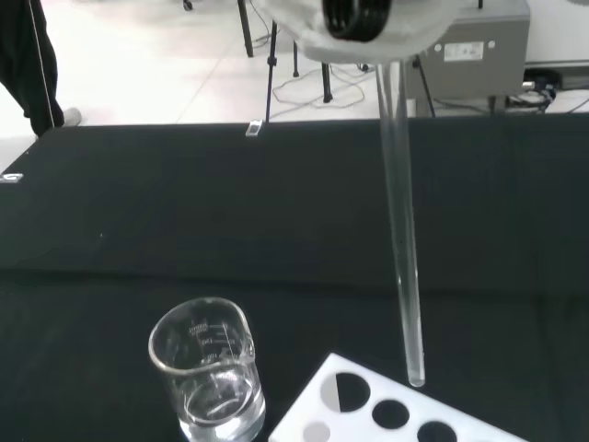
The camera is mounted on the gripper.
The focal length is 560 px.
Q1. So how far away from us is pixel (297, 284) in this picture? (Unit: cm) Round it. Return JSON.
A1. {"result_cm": 56}

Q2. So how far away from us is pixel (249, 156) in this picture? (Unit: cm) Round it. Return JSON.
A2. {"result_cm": 78}

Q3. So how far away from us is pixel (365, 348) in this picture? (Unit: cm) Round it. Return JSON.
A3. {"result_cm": 49}

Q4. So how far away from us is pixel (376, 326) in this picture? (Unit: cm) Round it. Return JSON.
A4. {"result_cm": 51}

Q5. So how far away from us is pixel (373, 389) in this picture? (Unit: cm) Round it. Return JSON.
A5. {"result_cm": 35}

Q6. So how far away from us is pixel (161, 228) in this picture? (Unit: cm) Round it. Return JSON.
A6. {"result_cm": 67}

